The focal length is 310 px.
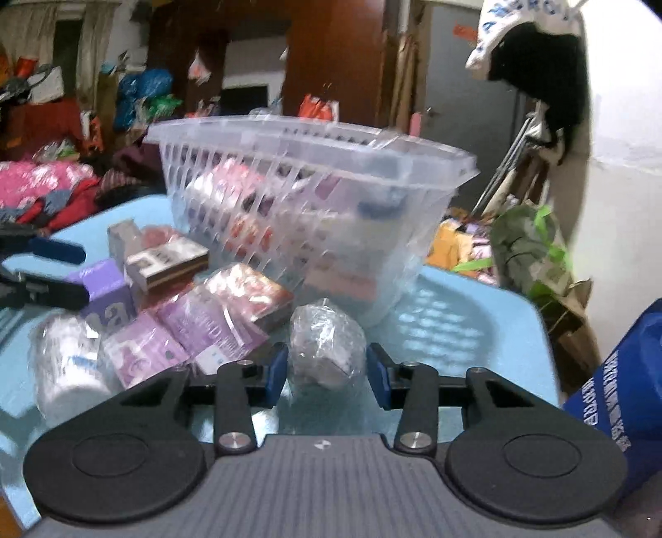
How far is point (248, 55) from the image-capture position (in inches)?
99.43

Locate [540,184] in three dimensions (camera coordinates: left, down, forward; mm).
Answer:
(-977, -418, 1122)

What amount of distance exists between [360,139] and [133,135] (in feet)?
10.388

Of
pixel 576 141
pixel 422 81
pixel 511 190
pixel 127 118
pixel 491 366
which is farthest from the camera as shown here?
pixel 127 118

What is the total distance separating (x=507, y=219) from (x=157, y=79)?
3.214 meters

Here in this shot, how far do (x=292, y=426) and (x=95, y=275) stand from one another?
0.159m

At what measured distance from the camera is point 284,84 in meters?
2.152

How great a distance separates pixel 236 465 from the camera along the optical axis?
0.049 m

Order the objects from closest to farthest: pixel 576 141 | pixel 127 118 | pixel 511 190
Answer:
1. pixel 576 141
2. pixel 511 190
3. pixel 127 118

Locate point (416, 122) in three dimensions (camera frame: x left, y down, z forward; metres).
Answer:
(-0.733, -1.264, 2.243)

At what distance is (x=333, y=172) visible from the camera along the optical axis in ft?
0.479

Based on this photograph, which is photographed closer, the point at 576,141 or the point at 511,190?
the point at 576,141

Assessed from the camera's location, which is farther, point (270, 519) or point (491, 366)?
point (491, 366)

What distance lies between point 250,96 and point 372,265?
3.034m

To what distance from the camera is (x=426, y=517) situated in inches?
1.44

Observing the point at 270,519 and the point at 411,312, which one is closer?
the point at 270,519

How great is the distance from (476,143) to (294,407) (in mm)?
2577

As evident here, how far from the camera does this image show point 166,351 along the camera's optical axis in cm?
13.5

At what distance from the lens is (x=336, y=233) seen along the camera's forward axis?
0.177 meters

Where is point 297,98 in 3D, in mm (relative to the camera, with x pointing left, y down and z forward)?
(245, -1423, 2175)

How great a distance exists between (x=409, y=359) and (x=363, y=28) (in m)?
2.442

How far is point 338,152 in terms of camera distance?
14.1 cm

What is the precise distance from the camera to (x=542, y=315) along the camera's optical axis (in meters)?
0.589
